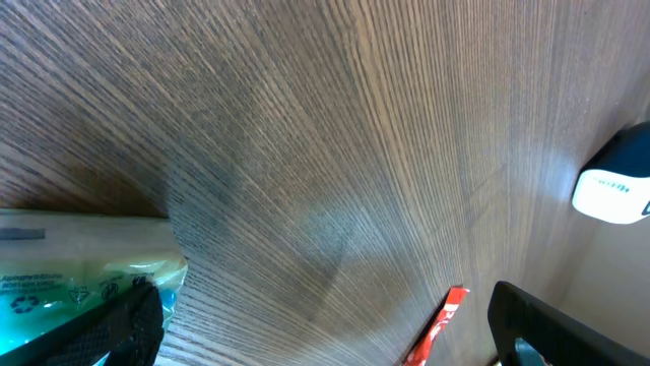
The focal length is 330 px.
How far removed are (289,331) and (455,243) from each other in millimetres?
151

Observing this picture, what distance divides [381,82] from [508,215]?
235mm

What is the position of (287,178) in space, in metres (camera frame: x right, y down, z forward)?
(-0.015, -0.002, 0.134)

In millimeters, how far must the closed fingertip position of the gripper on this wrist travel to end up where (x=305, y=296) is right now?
90

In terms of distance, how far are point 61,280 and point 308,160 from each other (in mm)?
86

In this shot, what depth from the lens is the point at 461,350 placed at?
0.47 m

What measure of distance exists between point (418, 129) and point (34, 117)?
14.8 centimetres

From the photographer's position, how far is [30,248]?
7.7 centimetres

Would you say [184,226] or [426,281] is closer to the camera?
[184,226]

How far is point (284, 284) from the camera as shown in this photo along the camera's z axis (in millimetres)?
165

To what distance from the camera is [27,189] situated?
8.5cm

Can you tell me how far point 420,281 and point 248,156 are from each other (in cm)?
19.8

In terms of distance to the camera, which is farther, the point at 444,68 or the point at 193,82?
the point at 444,68

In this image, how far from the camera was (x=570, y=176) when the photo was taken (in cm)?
36.3

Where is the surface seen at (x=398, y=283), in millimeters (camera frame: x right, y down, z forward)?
(53, 72, 240)

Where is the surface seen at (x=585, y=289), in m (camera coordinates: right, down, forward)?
(0.620, 0.251, 0.777)

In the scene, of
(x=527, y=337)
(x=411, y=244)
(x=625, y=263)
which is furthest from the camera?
(x=625, y=263)

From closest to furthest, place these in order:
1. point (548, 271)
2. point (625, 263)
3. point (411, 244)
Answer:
1. point (411, 244)
2. point (548, 271)
3. point (625, 263)

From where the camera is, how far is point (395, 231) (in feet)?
0.66

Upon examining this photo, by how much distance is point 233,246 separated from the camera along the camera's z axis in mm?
134

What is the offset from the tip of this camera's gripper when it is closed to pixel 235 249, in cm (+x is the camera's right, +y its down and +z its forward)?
(-3.6, -0.7, 4.0)

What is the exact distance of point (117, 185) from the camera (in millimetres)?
97

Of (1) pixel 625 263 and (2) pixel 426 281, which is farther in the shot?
(1) pixel 625 263

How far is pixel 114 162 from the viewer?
0.308 ft

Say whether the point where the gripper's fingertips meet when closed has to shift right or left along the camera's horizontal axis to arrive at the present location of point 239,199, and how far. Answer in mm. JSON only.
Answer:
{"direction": "left", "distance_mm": 32}

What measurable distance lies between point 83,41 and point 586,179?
46.9cm

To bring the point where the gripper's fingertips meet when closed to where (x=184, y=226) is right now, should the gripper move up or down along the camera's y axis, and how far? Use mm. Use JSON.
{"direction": "up", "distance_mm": 19}
